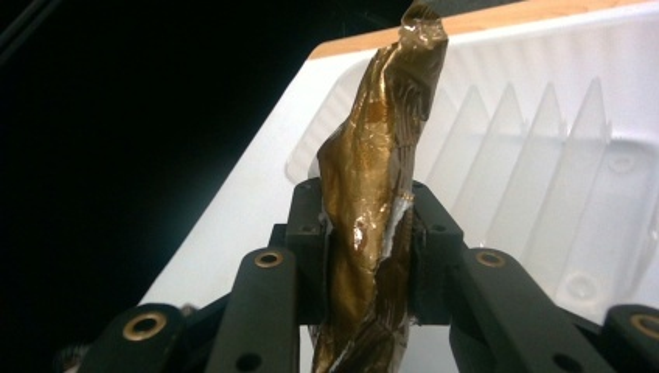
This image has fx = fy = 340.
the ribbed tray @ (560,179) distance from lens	23.7 centimetres
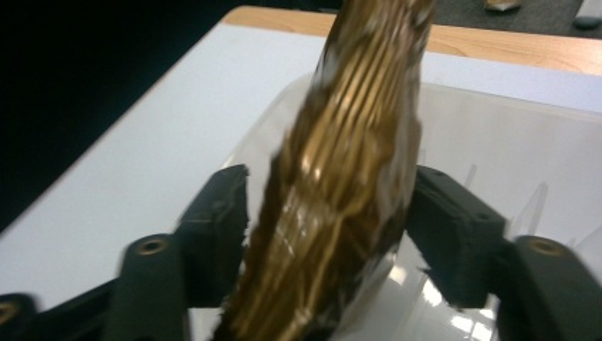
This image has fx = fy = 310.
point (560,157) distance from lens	11.7 centimetres
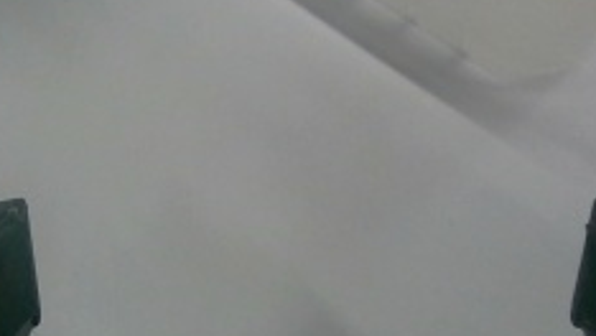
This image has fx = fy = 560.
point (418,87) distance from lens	20.8 centimetres
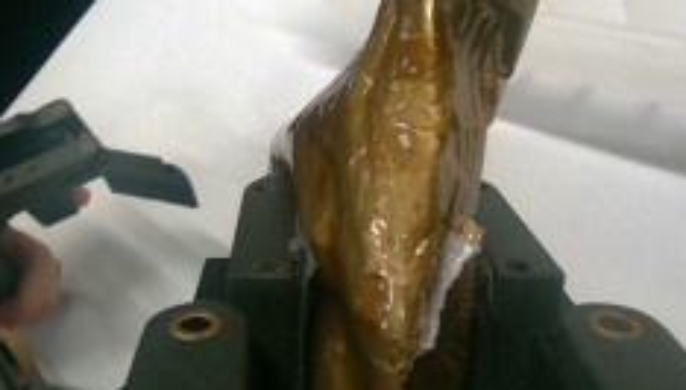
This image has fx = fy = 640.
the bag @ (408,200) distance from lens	7.4 centimetres
